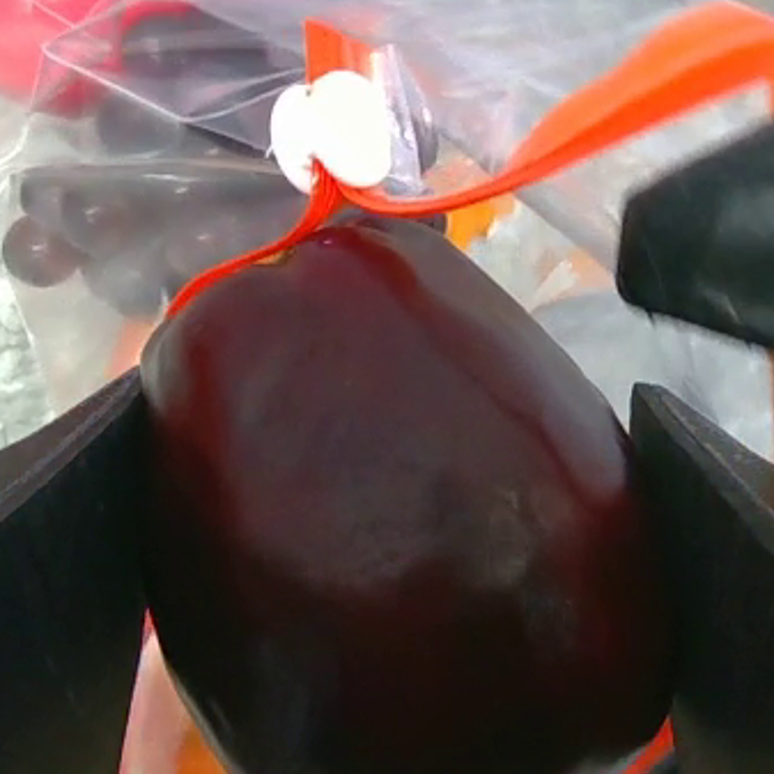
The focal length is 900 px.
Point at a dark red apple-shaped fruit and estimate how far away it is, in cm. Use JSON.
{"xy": [409, 602], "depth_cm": 9.4}
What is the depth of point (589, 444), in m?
0.111
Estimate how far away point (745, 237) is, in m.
0.087
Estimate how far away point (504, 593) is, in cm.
9.6
